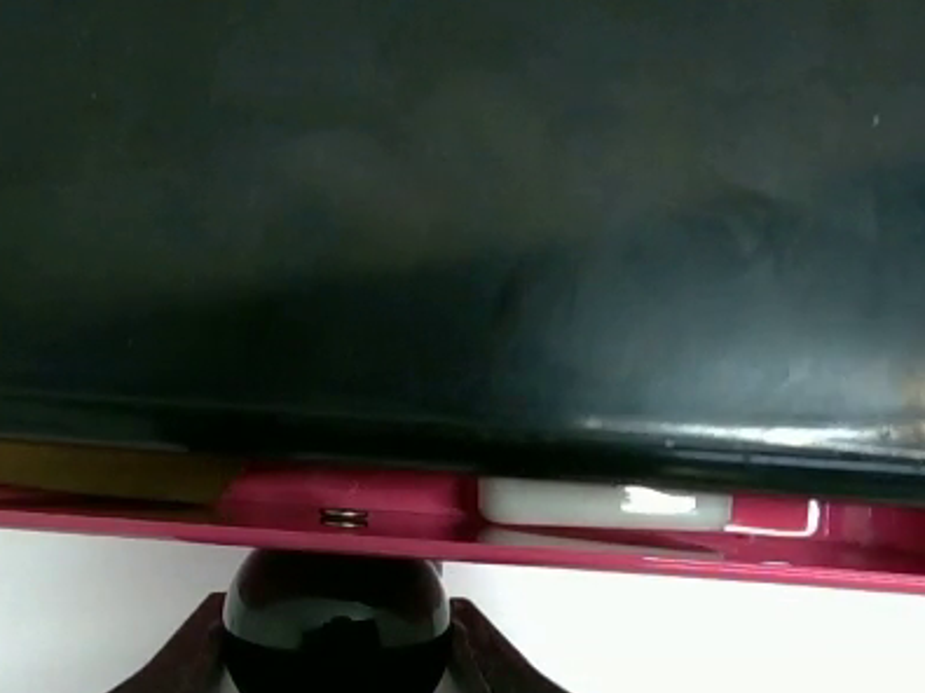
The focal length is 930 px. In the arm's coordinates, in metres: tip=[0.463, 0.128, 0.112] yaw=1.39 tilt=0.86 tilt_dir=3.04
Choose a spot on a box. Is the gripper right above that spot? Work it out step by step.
Box: pixel (340, 165)
Going straight down, the gripper lands at: (339, 615)
Gap right in the picture ≈ 0.007 m
Gap up in the picture ≈ 0.052 m
Picture right, in the arm's axes = (cos(yaw), sin(yaw)) = (cos(1.39), sin(1.39)) = (0.180, 0.984)
Picture up, in the arm's axes = (-sin(yaw), cos(yaw)) = (-0.984, 0.180)
Move = gap right × picture right + gap up × picture up = 0.007 × (0.180, 0.984) + 0.052 × (-0.984, 0.180) = (-0.050, 0.016) m
New position = tip + move = (0.463, 0.128) + (-0.050, 0.016) = (0.413, 0.144) m
Distance to move = √((-0.050)² + 0.016²) = 0.052 m
Lined up (within 0.02 m)? 0.052 ≥ 0.02, so no
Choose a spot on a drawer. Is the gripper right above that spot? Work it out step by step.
Drawer: pixel (59, 495)
Going straight down, the gripper lands at: (339, 615)
Gap right in the picture ≈ -0.033 m
Gap up in the picture ≈ 0.020 m
Picture right, in the arm's axes = (cos(yaw), sin(yaw)) = (cos(1.39), sin(1.39)) = (0.180, 0.984)
Picture up, in the arm's axes = (-sin(yaw), cos(yaw)) = (-0.984, 0.180)
Move = gap right × picture right + gap up × picture up = -0.033 × (0.180, 0.984) + 0.020 × (-0.984, 0.180) = (-0.026, -0.029) m
New position = tip + move = (0.463, 0.128) + (-0.026, -0.029) = (0.437, 0.099) m
Distance to move = √((-0.026)² + (-0.029)²) = 0.039 m
Lined up (within 0.02 m)? 0.039 ≥ 0.02, so no
